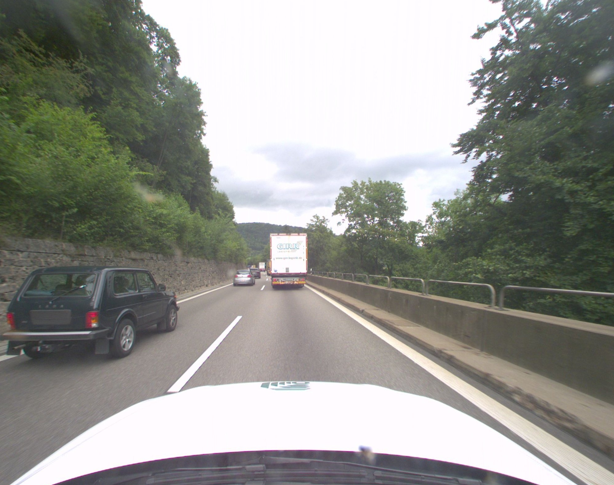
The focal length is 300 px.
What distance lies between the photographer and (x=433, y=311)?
268 inches

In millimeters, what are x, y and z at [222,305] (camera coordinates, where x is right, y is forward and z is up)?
(-3606, 12154, -2625)

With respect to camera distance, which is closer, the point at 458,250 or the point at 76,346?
the point at 76,346

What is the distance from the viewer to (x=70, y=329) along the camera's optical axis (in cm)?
362

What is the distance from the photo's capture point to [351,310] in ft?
35.4

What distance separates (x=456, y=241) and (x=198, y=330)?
13.0 meters

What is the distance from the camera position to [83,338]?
149 inches

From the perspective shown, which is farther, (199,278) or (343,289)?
(199,278)

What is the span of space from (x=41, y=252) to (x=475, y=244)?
18195 millimetres

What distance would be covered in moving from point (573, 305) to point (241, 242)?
43.3 metres

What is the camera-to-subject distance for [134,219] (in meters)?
13.3

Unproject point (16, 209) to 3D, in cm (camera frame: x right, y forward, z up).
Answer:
(-742, 708, 83)

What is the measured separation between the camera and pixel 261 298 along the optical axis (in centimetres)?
1479

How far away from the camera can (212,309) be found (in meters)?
11.0

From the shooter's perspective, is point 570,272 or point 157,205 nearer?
point 570,272

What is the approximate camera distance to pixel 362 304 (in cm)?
1130

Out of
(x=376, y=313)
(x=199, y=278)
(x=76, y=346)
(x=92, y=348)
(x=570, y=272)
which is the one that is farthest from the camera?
(x=199, y=278)

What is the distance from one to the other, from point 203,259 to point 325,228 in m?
32.5

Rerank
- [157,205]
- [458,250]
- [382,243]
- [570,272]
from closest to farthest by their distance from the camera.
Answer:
[570,272], [157,205], [458,250], [382,243]

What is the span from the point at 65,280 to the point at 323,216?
168 feet

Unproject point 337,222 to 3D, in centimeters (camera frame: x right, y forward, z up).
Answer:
(347, 3633, 220)

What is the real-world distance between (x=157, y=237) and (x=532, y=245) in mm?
16826

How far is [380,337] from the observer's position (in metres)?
6.45
